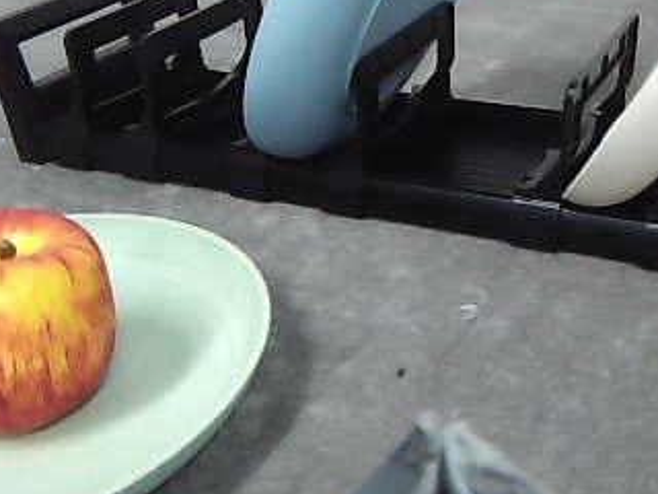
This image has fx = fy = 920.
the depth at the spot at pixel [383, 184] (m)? 0.444
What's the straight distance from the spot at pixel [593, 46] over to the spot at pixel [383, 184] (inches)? 10.3
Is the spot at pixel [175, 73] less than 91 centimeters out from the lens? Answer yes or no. Yes.
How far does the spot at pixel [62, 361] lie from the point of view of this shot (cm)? 32.0
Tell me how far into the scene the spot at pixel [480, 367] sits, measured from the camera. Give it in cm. 34.6
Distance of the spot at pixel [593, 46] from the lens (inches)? 24.6
